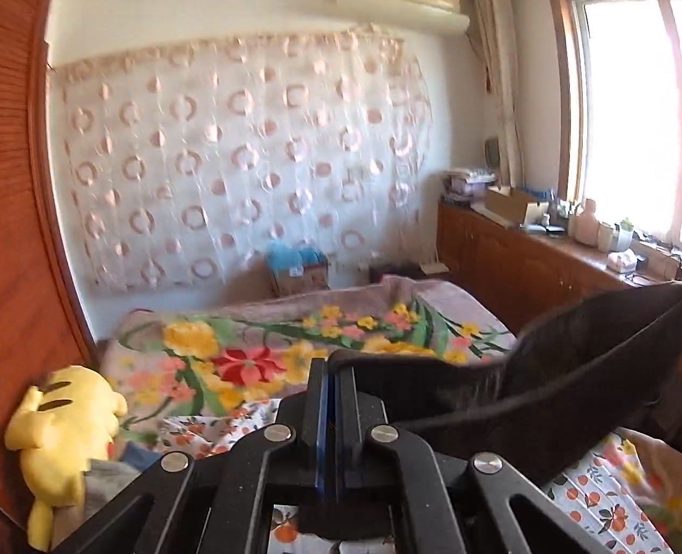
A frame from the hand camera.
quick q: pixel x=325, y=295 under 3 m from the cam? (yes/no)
yes
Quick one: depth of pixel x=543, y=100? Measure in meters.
1.49 m
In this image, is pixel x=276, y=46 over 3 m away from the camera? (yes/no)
no
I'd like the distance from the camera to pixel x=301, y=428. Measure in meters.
0.08 m
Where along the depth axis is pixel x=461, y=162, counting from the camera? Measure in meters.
2.06 m
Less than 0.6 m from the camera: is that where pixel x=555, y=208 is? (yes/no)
no
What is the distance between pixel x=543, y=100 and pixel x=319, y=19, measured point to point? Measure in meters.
1.37 m
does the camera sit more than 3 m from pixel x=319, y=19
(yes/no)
no
